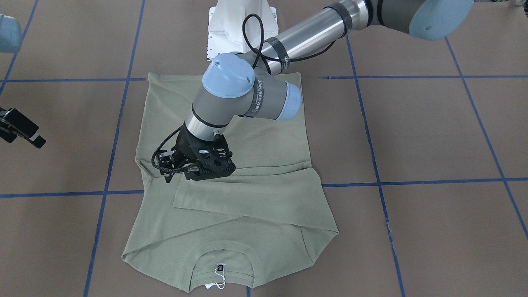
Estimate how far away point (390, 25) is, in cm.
64.2
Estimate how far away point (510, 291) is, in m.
0.750
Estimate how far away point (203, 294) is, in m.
0.718
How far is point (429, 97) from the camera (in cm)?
101.1
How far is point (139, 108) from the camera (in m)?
0.929
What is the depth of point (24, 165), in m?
0.835
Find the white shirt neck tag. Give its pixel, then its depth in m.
(219, 270), 0.737 m
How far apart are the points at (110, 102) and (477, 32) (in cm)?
141.9
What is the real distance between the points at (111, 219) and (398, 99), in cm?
98.2
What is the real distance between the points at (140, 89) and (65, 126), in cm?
25.1
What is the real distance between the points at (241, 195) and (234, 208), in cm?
4.5
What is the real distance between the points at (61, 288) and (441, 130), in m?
1.194
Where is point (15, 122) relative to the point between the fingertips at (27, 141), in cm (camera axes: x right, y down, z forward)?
5.3, -3.3, -8.9
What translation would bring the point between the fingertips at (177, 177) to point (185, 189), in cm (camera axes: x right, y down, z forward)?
-2.0, 4.9, 14.3
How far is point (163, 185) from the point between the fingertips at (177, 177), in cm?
17.2
